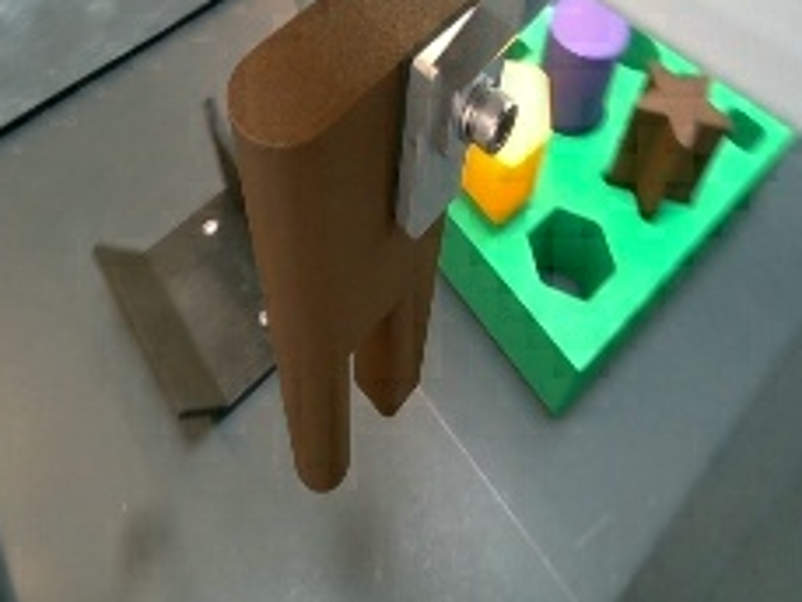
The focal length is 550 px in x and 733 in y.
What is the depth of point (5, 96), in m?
0.465
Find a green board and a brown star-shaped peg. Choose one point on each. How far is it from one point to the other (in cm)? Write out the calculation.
Green board: pixel (544, 320), depth ≈ 31.6 cm
Brown star-shaped peg: pixel (674, 134), depth ≈ 30.8 cm
Offset across the image ≈ 10.7 cm
Depth offset = 31.6 - 30.8 = 0.8 cm
Total distance = √(offset across the image² + depth offset²) = √(10.7² + 0.8²) = 10.7 cm
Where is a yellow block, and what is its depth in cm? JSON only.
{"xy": [506, 180], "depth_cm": 31.3}
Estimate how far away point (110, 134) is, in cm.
46.7
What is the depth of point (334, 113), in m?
0.111
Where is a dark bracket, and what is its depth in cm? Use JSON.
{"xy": [194, 302], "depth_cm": 38.2}
